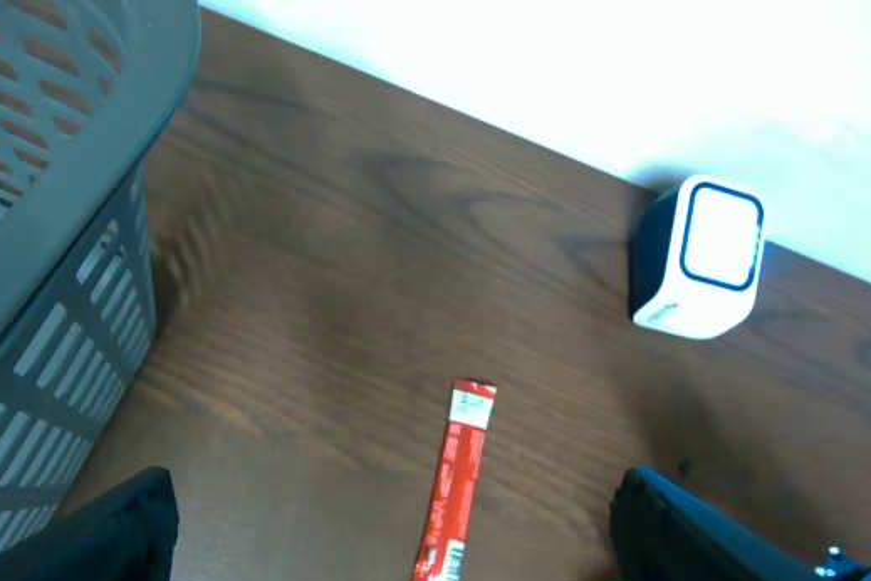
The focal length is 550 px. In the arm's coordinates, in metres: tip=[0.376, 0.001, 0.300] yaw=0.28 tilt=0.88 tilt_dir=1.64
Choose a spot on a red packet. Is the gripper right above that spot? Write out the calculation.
Red packet: at (435, 578)
Going straight down, the gripper lands at: (276, 520)
Error right in the picture ~ 0.112 m
Error up in the picture ~ -0.035 m
Picture right, in the arm's axes = (cos(yaw), sin(yaw)) = (cos(0.28), sin(0.28)) = (0.961, 0.276)
Picture up, in the arm's axes = (-sin(yaw), cos(yaw)) = (-0.276, 0.961)
Move = error right * picture right + error up * picture up = 0.112 * (0.961, 0.276) + (-0.035) * (-0.276, 0.961) = (0.117, -0.003) m
Goal = tip + move = (0.376, 0.001) + (0.117, -0.003) = (0.493, -0.002) m
Distance to move = sqrt(0.117**2 + (-0.003)**2) = 0.117 m
Lined up (within 0.02 m)? 0.117 >= 0.02, so no
